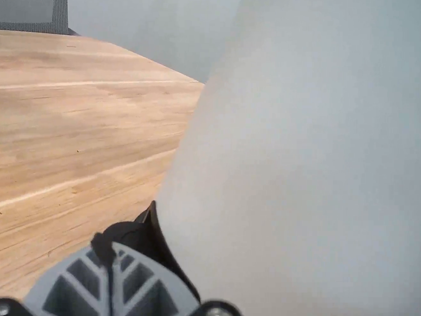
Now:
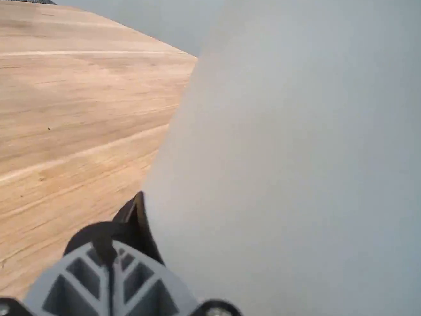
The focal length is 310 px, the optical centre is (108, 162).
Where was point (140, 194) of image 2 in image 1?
[153, 203]
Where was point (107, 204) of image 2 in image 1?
[127, 212]
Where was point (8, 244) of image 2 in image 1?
[52, 239]
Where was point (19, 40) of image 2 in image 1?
[48, 72]
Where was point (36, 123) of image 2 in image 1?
[68, 146]
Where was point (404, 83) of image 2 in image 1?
[307, 130]
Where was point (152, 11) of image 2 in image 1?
[166, 37]
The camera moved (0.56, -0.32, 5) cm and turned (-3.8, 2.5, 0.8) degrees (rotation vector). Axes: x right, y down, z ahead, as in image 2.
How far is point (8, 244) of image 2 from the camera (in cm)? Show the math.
Match in image 1: (52, 239)
Lens distortion: small
Without the rotation = (52, 239) rotated by (3.8, -2.5, -0.8) degrees = (40, 219)
Parallax in x = 40 - 8 = 32 px
Pixels from centre = 40 - 108 = -68 px
Depth = (focal length * move right - pixels from centre * move ahead) / parallax = (310 * 0.56 - (-68) * 5) / 32 = (173.6 - (-340)) / 32 = 513.6 / 32 = 16.1 cm
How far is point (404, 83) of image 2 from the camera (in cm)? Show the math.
Match in image 1: (307, 130)
Lens distortion: too large to triangulate
Estimated depth ~ 4.8 cm
